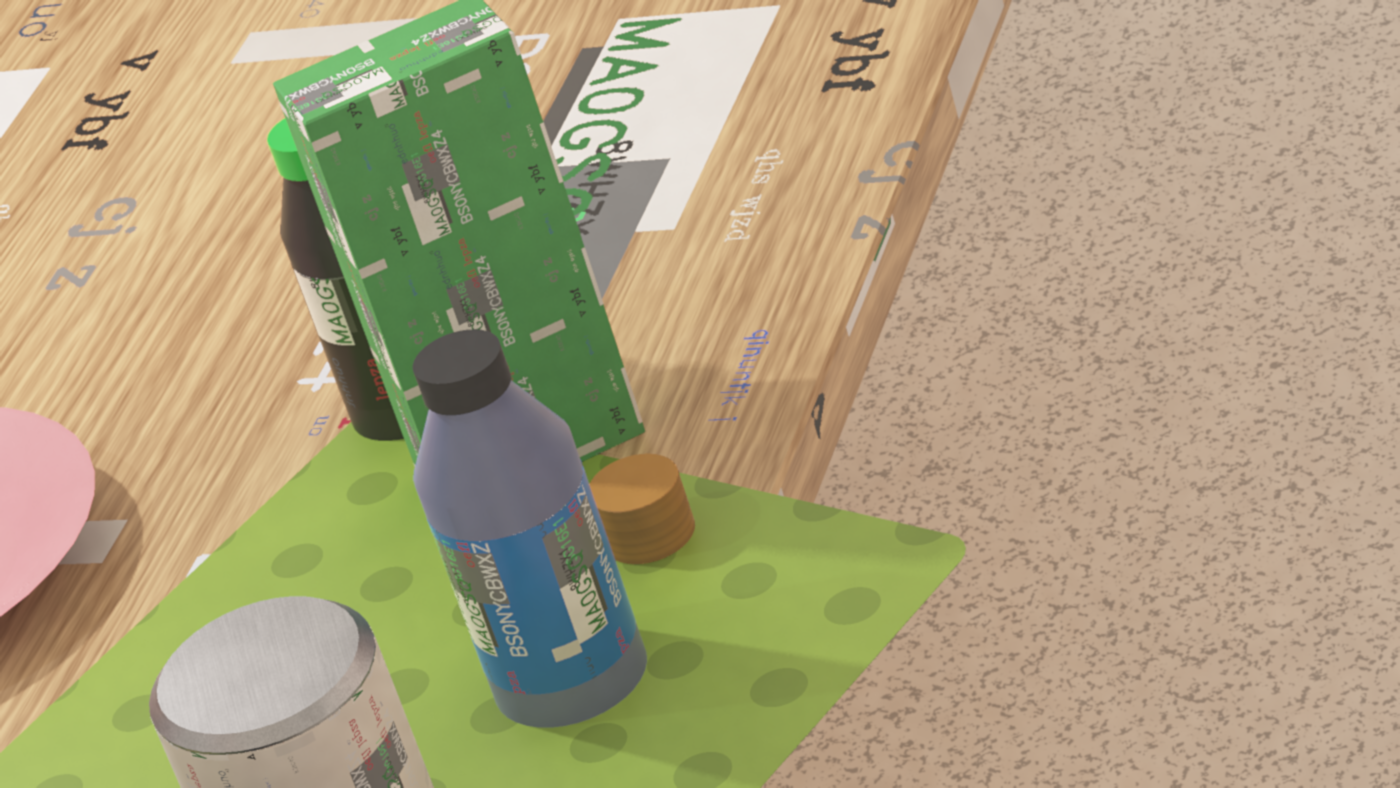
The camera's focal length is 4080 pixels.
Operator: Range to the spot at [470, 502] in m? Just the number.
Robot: 1.34
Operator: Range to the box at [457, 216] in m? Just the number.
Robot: 1.45
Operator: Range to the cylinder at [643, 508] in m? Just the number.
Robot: 1.44
